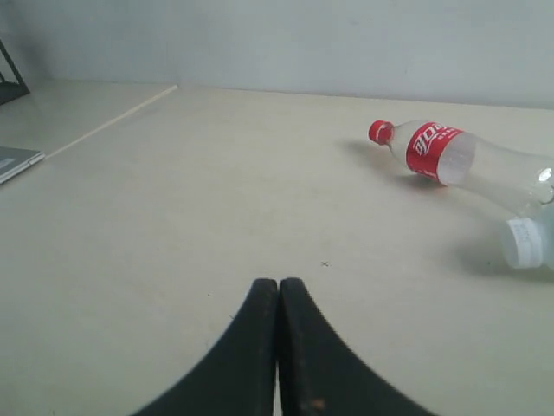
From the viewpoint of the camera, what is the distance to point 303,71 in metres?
0.82

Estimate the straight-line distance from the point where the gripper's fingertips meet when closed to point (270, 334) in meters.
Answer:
0.03

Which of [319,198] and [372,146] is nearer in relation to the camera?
[319,198]

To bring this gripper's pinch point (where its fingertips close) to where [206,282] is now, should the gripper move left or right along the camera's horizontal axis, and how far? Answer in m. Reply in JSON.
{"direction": "left", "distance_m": 0.075}

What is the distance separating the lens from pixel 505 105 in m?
0.64

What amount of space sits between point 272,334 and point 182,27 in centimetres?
96.6

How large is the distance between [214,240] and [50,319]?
0.19m

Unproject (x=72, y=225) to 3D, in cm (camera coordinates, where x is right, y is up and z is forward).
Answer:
(-28.9, -5.0, 61.3)

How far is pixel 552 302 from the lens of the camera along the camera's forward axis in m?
0.35

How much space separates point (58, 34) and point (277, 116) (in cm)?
89.2

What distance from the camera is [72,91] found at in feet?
4.14

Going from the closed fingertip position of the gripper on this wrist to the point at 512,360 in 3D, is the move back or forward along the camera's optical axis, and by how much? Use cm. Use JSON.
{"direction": "forward", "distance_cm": 19.5}

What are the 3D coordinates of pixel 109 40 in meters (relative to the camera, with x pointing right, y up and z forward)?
(-0.441, 0.401, 1.145)

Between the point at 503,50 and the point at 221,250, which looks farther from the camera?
the point at 503,50

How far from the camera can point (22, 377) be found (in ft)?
1.32

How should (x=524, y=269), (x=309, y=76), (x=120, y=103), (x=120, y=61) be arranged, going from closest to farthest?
(x=524, y=269) < (x=309, y=76) < (x=120, y=103) < (x=120, y=61)

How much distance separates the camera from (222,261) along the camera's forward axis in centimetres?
47.8

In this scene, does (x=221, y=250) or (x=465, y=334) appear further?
(x=221, y=250)

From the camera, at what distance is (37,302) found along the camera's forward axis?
19.19 inches

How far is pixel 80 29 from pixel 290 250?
1052 mm

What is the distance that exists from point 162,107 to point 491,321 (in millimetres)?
809

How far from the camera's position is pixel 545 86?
1.933 ft

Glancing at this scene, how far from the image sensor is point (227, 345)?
0.269 ft

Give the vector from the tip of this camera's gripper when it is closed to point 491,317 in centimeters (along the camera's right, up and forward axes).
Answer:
(17.3, -6.9, 22.8)

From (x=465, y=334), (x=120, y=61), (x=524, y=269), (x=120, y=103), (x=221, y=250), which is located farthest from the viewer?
(x=120, y=61)

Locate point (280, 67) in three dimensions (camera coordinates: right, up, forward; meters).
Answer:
(0.011, 0.245, 0.848)
